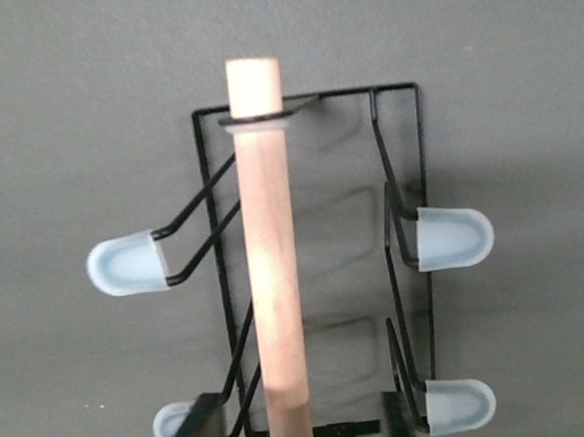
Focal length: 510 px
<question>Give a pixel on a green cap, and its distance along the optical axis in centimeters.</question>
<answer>This photo doesn't show any green cap.</answer>
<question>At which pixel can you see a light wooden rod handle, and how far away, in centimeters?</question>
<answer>(x=275, y=309), 15 cm</answer>
